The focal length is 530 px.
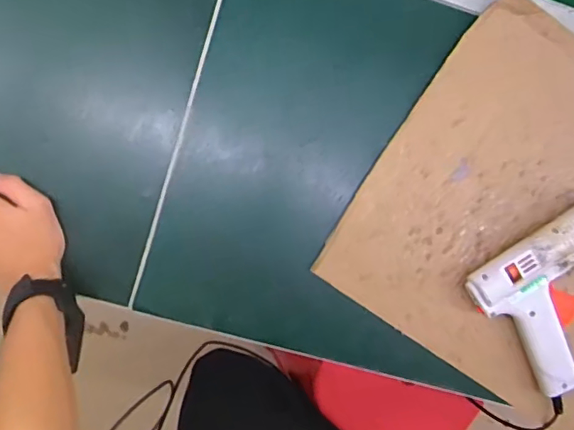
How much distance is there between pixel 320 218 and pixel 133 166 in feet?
0.65

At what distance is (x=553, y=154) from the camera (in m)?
0.55

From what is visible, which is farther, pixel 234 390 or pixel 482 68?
pixel 234 390

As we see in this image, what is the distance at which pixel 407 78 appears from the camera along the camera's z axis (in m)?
0.55

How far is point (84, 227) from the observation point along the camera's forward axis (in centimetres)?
54.7

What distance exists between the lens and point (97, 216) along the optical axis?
1.798 feet

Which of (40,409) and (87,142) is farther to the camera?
(87,142)

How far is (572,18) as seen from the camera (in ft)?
1.90

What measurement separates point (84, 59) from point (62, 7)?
56 millimetres

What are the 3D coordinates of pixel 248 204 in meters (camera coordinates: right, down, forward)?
(-0.040, -0.012, 0.557)

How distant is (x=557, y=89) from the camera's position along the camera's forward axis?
1.794ft

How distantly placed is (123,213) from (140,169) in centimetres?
4.7

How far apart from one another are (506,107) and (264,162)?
260 millimetres

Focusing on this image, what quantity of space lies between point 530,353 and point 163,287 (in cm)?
38.6

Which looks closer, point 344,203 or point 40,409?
point 40,409

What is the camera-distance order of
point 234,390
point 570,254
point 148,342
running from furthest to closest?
point 148,342 → point 234,390 → point 570,254

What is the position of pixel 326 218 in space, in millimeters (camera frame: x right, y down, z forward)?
(42, 4, 560)

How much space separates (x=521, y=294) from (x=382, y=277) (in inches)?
5.51

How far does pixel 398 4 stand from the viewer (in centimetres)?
55.0

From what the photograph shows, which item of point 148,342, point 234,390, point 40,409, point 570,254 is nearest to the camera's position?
point 40,409

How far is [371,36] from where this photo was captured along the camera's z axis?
54.9 centimetres

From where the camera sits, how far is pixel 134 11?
55.2cm

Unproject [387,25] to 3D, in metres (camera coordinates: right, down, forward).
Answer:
(0.106, -0.199, 0.550)
